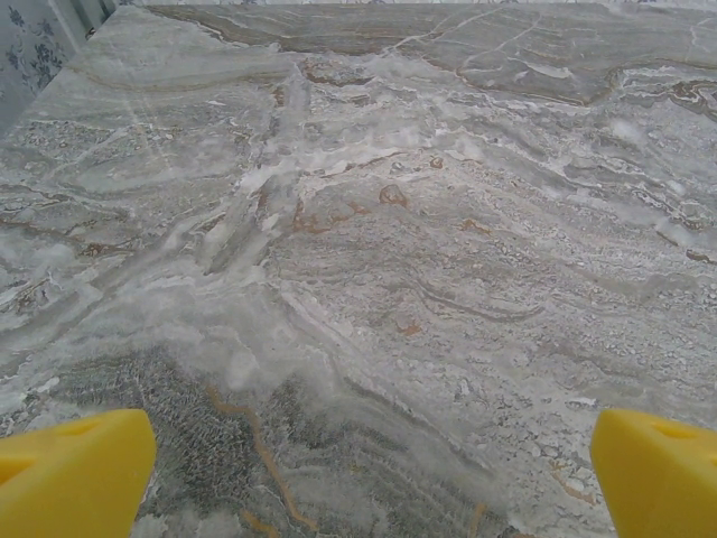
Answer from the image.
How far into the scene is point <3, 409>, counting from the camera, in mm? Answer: 160
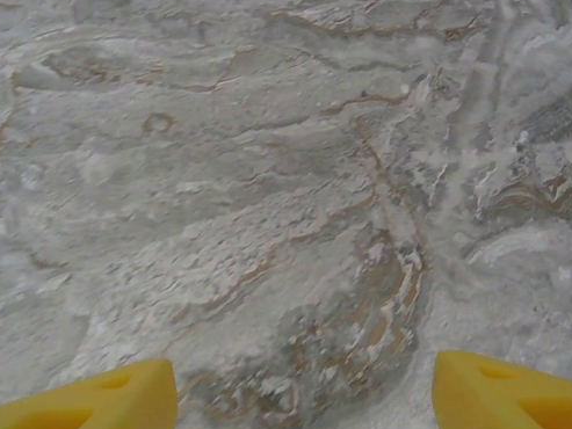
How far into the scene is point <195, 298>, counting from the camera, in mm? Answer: 199
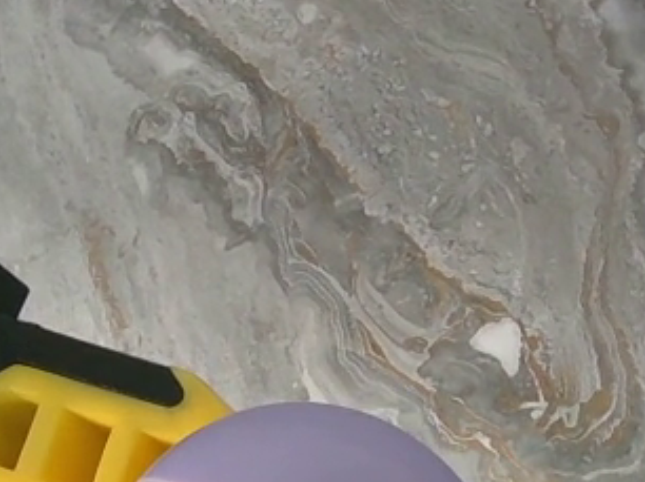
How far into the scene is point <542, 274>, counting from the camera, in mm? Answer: 312
